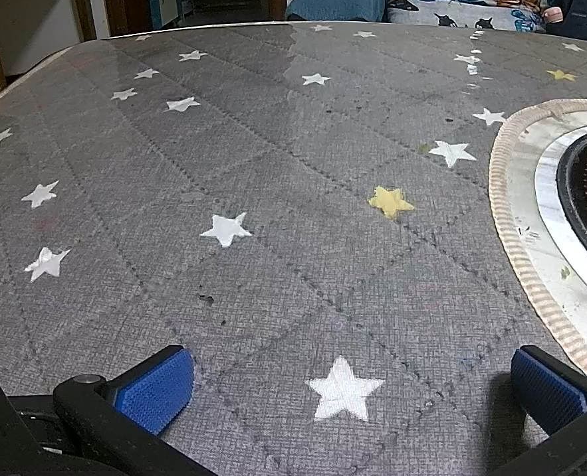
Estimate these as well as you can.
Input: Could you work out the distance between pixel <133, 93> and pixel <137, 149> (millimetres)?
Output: approx. 99 mm
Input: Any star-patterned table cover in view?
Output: yep
